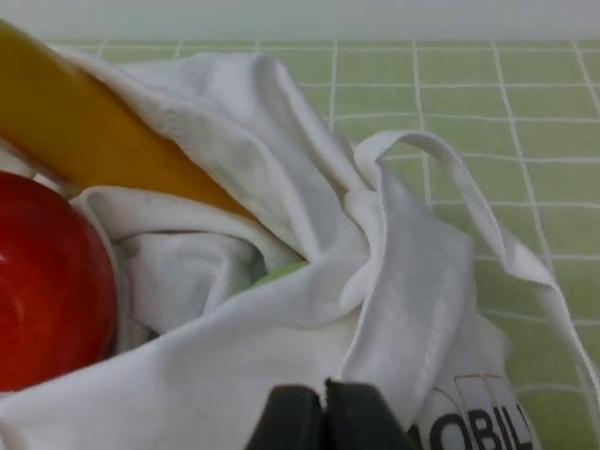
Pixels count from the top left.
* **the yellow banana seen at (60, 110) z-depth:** 28.0 cm
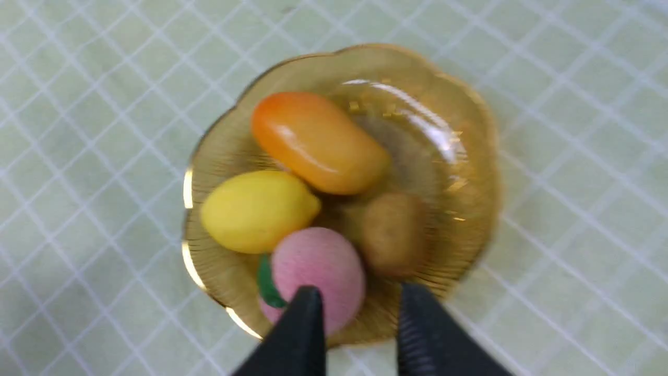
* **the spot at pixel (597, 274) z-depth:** 31.5 cm
